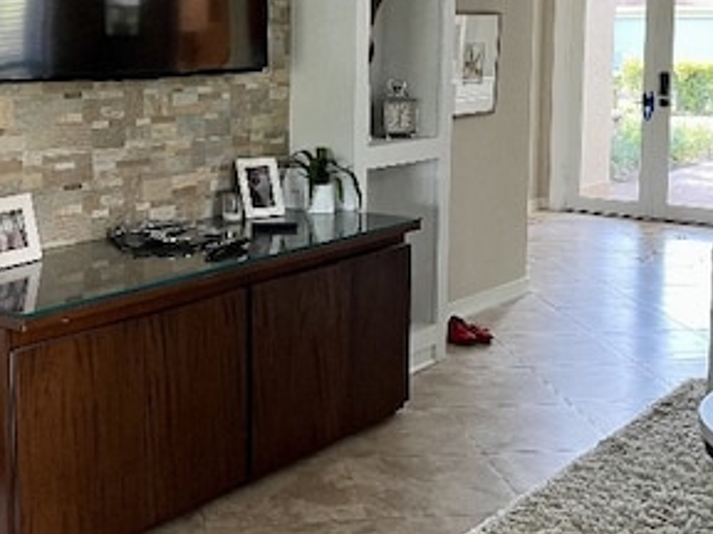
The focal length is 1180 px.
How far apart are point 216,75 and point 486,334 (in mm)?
1909

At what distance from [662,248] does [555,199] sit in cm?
155

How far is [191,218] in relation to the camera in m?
4.08

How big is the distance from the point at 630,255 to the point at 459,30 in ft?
8.31

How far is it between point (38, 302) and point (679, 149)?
257 inches

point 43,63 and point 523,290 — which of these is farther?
point 523,290

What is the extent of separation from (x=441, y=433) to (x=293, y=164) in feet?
3.59

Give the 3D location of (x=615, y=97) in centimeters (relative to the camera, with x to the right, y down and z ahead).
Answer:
(190, -125, 876)

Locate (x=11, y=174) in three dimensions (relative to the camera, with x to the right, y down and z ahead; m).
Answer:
(-1.01, -0.27, 3.39)

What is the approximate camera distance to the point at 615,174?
8.89 metres

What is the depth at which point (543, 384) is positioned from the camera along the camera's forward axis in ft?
15.6

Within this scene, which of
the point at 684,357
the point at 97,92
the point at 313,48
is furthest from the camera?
the point at 684,357

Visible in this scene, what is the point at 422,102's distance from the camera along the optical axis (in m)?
4.81

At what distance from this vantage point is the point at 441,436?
4.14 metres

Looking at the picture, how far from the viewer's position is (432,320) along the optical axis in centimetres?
498

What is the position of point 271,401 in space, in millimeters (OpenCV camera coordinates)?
(-261, 406, 3633)

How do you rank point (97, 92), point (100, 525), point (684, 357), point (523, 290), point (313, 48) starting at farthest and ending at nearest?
point (523, 290)
point (684, 357)
point (313, 48)
point (97, 92)
point (100, 525)

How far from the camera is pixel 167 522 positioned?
3.36 meters

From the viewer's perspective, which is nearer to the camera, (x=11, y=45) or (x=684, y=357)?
(x=11, y=45)

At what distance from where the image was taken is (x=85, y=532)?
3.06m

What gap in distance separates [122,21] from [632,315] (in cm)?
326

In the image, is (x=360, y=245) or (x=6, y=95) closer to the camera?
(x=6, y=95)

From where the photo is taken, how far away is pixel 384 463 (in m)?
3.88
